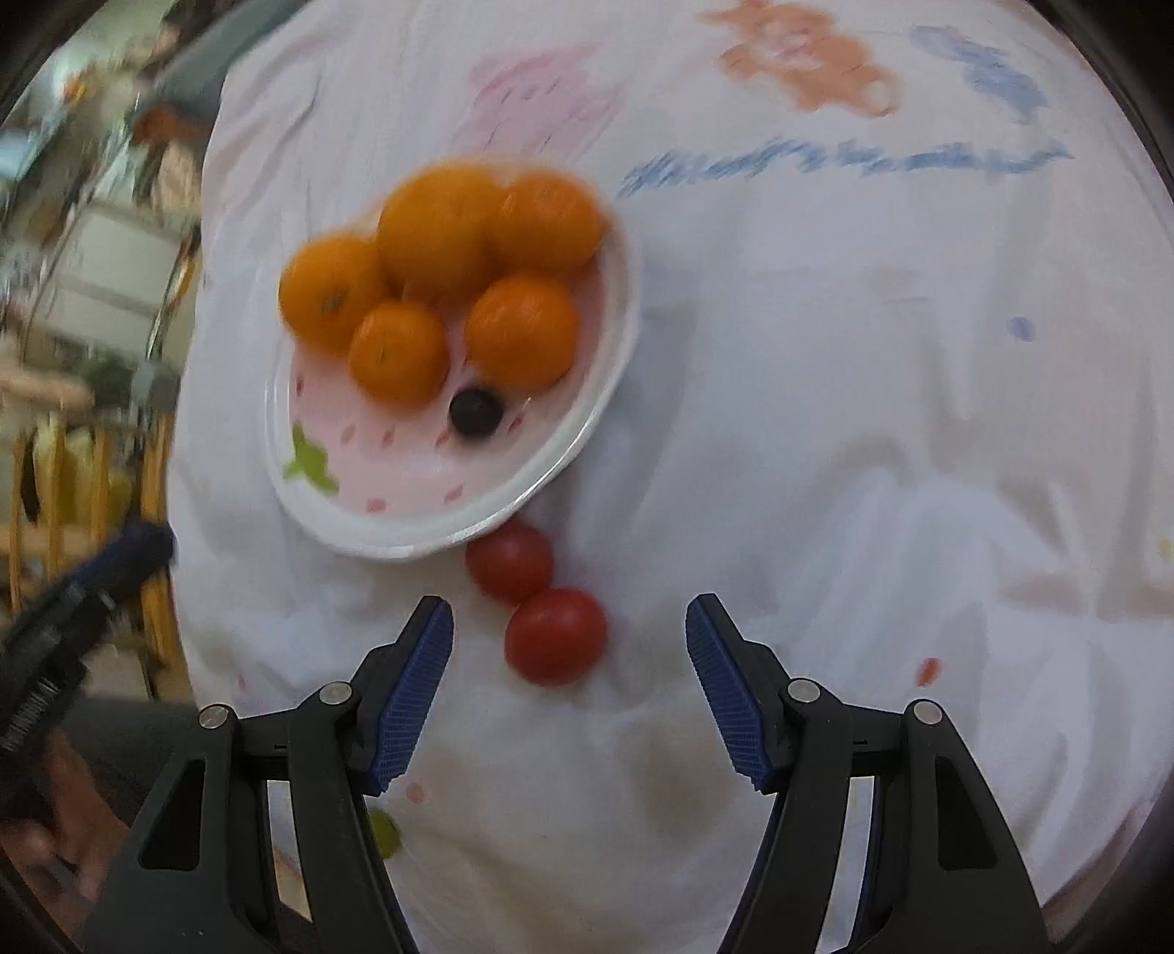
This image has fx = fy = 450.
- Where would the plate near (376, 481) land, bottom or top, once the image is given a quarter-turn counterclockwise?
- bottom
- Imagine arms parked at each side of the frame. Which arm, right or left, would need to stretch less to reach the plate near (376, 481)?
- left
